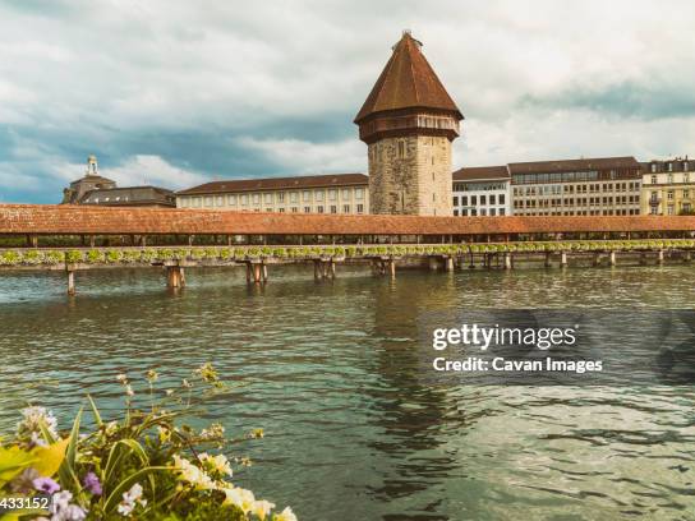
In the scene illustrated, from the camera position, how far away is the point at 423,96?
51.9m

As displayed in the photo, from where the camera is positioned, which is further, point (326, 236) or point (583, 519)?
point (326, 236)

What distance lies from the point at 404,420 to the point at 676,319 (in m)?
13.1

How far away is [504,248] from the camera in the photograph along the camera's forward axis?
4738 centimetres

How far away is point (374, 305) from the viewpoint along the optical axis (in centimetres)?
2275

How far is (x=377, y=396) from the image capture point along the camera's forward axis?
30.2 ft

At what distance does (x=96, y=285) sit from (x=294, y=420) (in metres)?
37.1

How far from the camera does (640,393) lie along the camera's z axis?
9.13 m

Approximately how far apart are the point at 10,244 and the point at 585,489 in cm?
3308

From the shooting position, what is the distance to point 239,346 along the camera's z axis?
14.3 m

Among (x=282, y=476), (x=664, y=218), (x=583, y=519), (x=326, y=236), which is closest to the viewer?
(x=583, y=519)

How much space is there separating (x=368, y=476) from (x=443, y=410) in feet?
8.55

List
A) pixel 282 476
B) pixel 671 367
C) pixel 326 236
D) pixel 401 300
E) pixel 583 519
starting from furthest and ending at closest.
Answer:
pixel 326 236 > pixel 401 300 > pixel 671 367 > pixel 282 476 > pixel 583 519

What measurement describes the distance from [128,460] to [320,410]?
226 inches

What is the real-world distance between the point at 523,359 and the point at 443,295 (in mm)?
13761

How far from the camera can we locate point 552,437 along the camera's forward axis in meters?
7.27

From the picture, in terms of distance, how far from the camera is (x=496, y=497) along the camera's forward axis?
18.6 feet

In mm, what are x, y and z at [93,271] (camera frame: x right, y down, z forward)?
(-28645, 1226, 60906)

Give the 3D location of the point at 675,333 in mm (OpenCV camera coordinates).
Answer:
(8907, 1997, 14656)

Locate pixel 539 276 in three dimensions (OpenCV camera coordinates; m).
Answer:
(13.38, 1.11, 37.53)

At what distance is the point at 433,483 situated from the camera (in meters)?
5.98

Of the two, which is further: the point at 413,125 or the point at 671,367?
the point at 413,125
